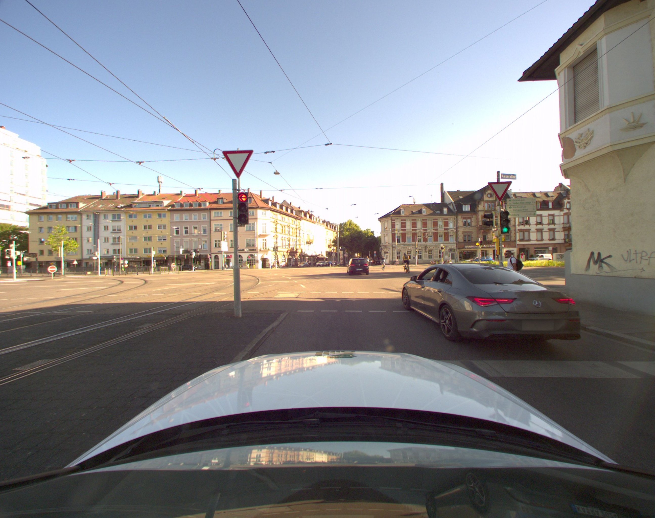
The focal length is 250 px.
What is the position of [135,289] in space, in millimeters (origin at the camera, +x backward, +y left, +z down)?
(-13450, 10791, 1717)

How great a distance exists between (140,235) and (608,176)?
244 feet

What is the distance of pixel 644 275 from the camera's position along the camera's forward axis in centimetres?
580

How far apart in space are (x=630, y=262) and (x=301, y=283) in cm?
1249

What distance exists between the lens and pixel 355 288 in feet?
39.3

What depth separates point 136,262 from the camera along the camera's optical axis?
58623 mm

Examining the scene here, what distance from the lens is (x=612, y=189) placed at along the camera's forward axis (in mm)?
6419

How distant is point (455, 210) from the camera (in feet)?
189

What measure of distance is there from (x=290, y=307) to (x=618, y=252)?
883 cm

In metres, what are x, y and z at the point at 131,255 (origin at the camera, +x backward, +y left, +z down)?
(-58.46, 47.94, -0.57)

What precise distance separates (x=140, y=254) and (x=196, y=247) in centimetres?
1357

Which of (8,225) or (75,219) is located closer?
(75,219)

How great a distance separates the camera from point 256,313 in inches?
262

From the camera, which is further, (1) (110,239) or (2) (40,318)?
(1) (110,239)

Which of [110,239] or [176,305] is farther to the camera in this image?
[110,239]

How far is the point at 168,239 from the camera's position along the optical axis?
58410mm

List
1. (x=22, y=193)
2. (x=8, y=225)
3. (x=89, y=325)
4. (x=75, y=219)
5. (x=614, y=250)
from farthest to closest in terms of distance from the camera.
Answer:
(x=22, y=193) > (x=8, y=225) > (x=75, y=219) > (x=614, y=250) > (x=89, y=325)

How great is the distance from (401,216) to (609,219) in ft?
170

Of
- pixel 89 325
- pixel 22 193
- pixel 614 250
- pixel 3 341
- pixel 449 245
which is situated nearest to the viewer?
pixel 3 341

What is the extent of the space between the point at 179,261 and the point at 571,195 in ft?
225

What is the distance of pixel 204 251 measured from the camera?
58.3 meters

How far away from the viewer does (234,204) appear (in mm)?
6344

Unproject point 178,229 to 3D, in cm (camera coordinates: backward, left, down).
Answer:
(-5840, 3651, -662)
